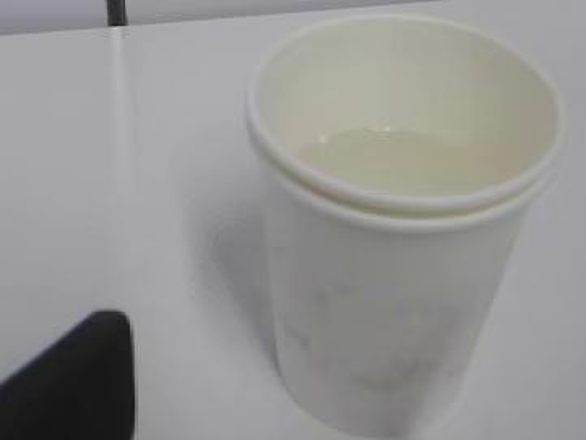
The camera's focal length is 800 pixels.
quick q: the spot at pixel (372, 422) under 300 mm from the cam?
yes
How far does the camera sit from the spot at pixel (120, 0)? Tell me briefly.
Close to 368 mm.
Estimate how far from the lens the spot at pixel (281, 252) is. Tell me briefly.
Approximately 173 mm.
